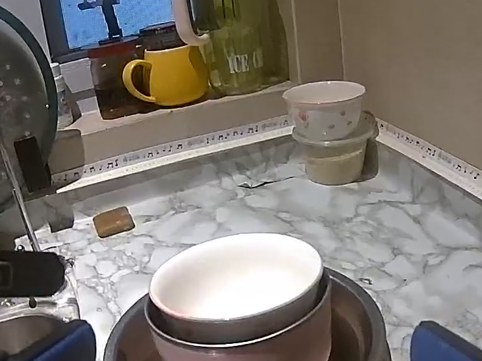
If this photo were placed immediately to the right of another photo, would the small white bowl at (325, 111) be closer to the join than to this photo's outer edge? No
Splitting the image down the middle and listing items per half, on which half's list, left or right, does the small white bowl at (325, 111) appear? Right
